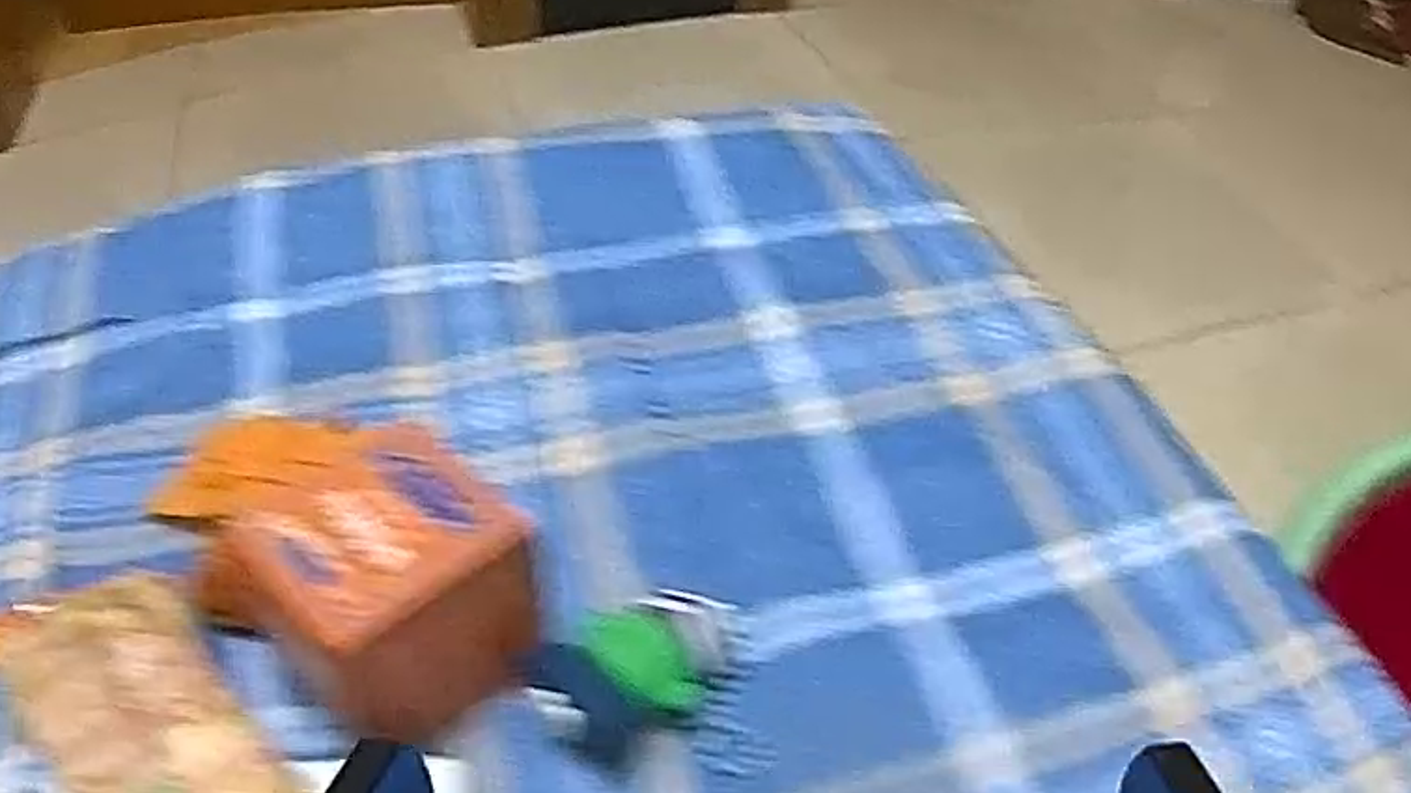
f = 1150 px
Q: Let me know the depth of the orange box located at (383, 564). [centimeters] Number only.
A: 20.5
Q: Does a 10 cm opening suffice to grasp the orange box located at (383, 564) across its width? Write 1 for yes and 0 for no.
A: 1
